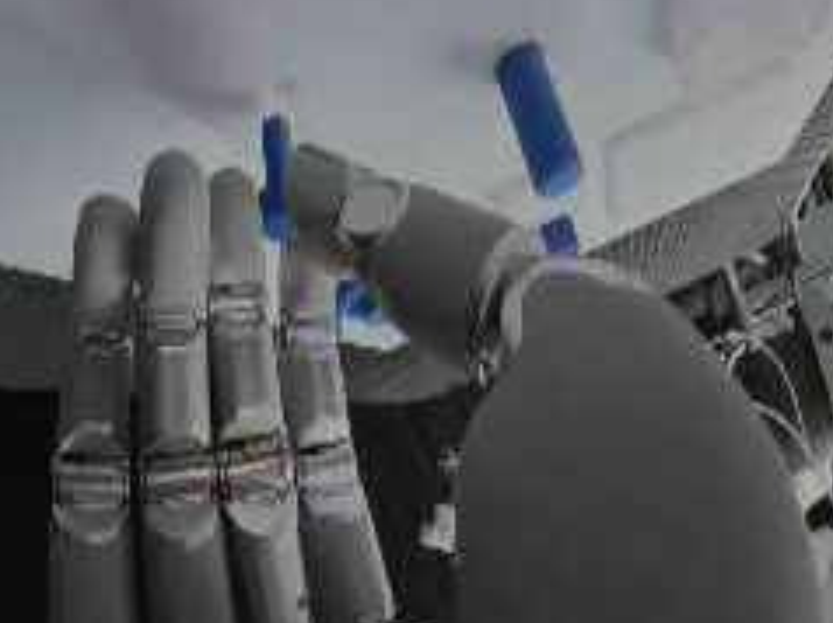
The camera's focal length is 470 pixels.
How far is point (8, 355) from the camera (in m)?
0.222
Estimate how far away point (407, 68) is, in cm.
13.4
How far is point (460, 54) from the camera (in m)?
0.135
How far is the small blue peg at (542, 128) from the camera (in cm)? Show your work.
True span ~ 4.2 cm
Edges: (513, 45), (565, 194)
Span in the image = sqrt((565 - 513)**2 + (194 - 45)**2) = 158 px
Depth = focal length * true span / span in the image = 470 * 4.2 / 158 = 12.5 cm
